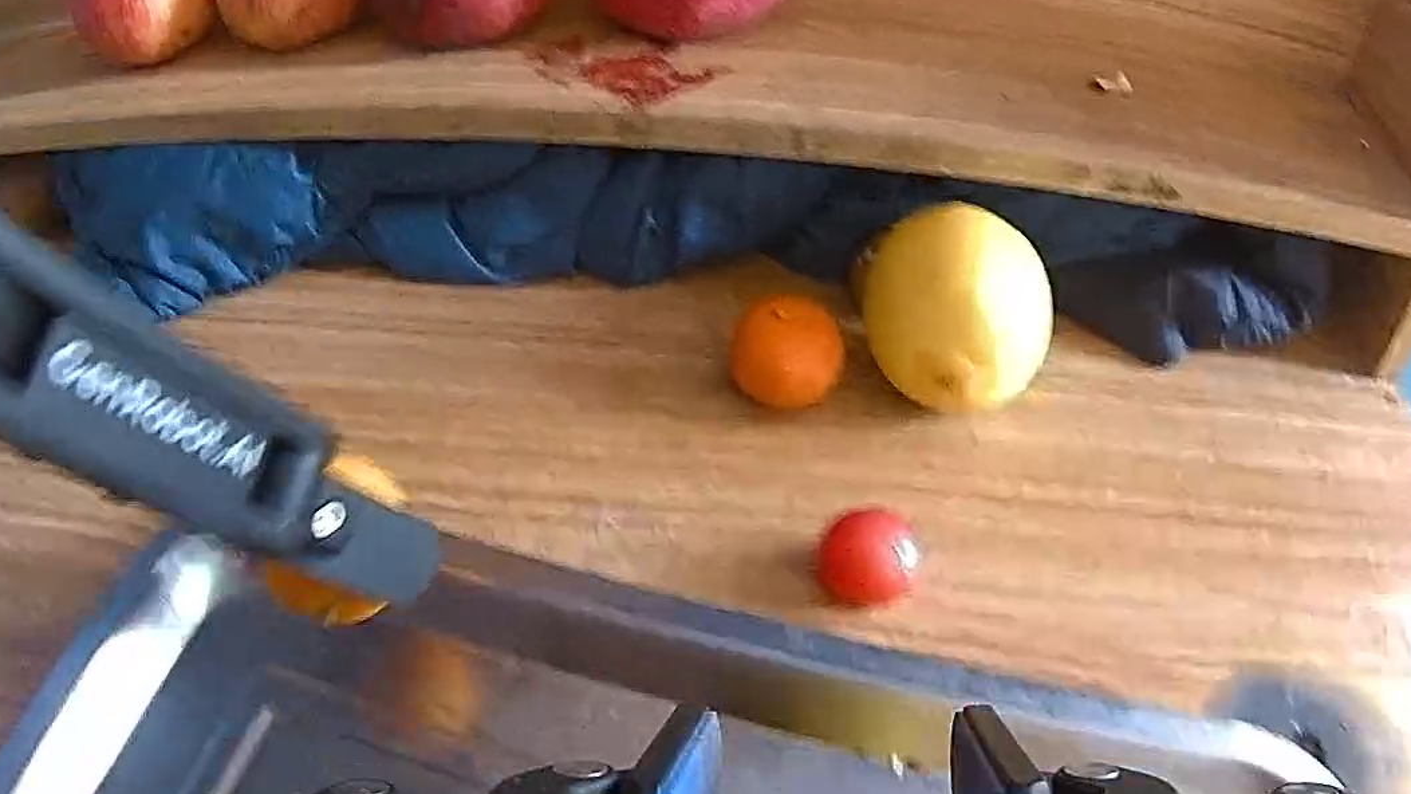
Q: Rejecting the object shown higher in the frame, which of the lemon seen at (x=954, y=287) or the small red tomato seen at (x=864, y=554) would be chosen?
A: the small red tomato
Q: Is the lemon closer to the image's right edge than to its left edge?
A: yes
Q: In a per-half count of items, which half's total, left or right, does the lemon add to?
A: right
